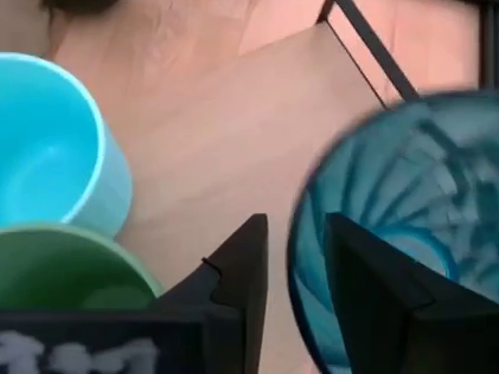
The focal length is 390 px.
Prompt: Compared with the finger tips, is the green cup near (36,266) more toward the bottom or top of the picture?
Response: bottom

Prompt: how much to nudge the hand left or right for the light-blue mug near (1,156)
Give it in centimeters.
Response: 15.2 cm left

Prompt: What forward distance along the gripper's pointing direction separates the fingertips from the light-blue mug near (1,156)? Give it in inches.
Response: 4.0 in

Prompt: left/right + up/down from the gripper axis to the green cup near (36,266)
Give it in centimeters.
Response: 9.5 cm left, 3.3 cm down

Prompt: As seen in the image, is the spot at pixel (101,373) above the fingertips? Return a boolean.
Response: false

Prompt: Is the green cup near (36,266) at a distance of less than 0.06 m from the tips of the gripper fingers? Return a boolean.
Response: false

